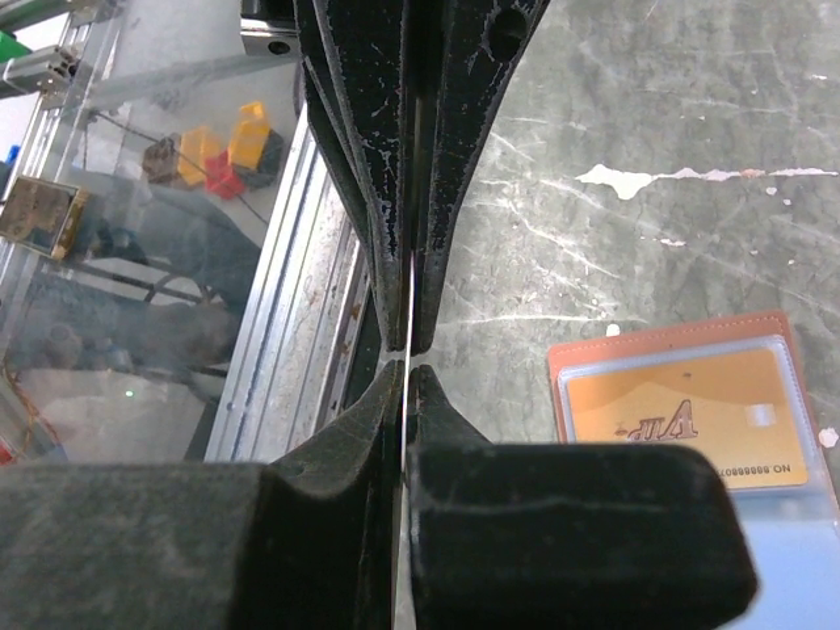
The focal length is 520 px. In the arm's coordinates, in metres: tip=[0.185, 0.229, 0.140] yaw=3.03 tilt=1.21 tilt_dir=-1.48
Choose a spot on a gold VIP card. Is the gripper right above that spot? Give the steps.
Gold VIP card: pixel (725, 400)
Spot straight below the gripper: (545, 409)
Offset right in the picture ~ 0.080 m
Offset up in the picture ~ -0.001 m
Picture right, in the arm's axes = (cos(yaw), sin(yaw)) = (cos(3.03), sin(3.03)) = (-0.994, 0.111)
Picture up, in the arm's axes = (-sin(yaw), cos(yaw)) = (-0.111, -0.994)
Move = offset right * picture right + offset up * picture up = 0.080 * (-0.994, 0.111) + (-0.001) * (-0.111, -0.994) = (-0.079, 0.010) m
Target = tip + move = (0.185, 0.229) + (-0.079, 0.010) = (0.106, 0.239) m
Distance to move = sqrt((-0.079)**2 + 0.010**2) = 0.080 m
Lined up (within 0.02 m)? 0.080 >= 0.02, so no
